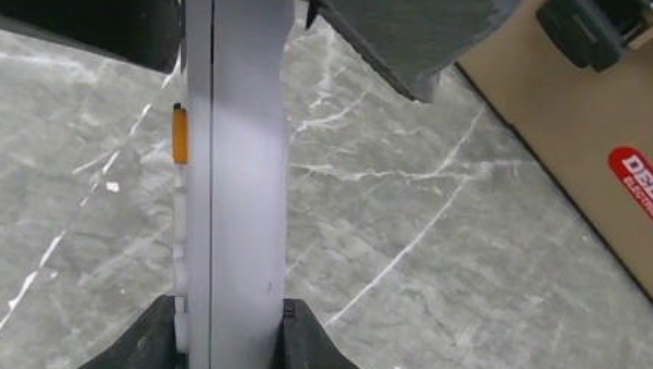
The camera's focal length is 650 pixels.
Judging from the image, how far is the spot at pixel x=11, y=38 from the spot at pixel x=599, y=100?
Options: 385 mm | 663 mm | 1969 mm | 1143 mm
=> 385 mm
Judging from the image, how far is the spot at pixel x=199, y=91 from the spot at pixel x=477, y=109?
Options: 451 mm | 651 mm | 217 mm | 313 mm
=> 451 mm
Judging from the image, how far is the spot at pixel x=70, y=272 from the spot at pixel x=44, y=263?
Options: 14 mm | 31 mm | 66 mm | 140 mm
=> 14 mm
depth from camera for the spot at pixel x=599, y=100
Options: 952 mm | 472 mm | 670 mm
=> 472 mm
